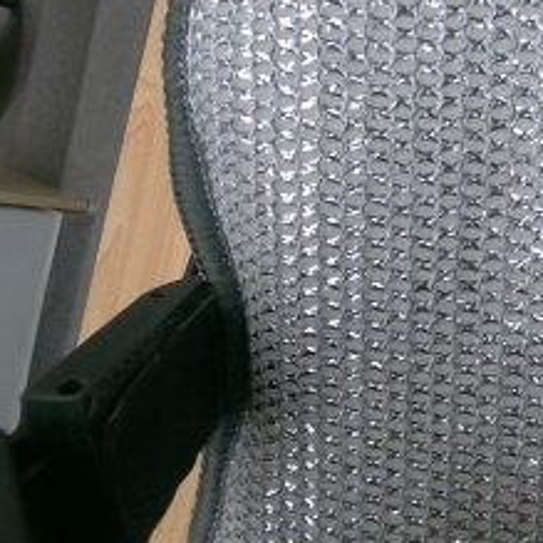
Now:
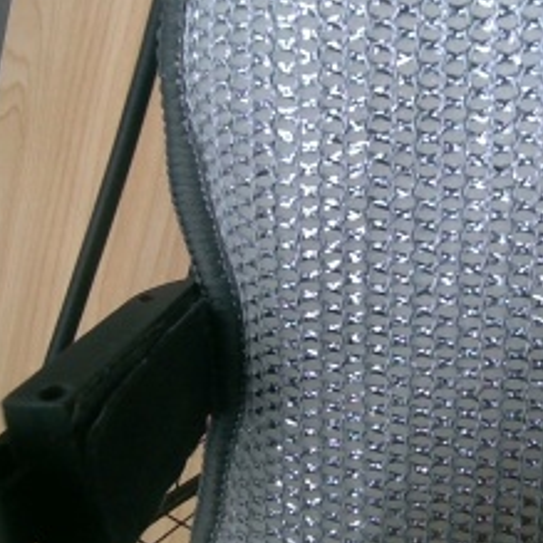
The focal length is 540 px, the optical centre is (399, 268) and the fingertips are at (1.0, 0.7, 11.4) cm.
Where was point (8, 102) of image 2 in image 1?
[140, 118]
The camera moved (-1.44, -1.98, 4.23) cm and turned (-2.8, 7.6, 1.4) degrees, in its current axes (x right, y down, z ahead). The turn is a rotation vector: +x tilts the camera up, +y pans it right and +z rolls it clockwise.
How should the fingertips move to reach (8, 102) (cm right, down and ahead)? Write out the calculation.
Match in image 1: (140, 118)
Lens distortion: small
Corrected for the turn = (140, 118) rotated by (2.8, -7.6, -1.4) degrees = (36, 84)
Disparity in x = 36 - 8 = 28 px
Pixels from centre = 36 - 399 = -363 px
Depth = (focal length × move right - pixels from centre × move ahead) / disparity = (540 × (-1.44) - (-363) × 4.23) / 28 = (-777.6 - (-1535.49)) / 28 = 757.89 / 28 = 27.1 cm
Right of the camera ≈ -19.8 cm
Down from the camera ≈ -8.4 cm
Offset = (right, down, depth) - fingertips = (-19.8, -8.4, 27.1) - (1.0, 0.7, 11.4) = (-20.8, -9.1, 15.7) cm
Would closing now pinch that exact spot? no
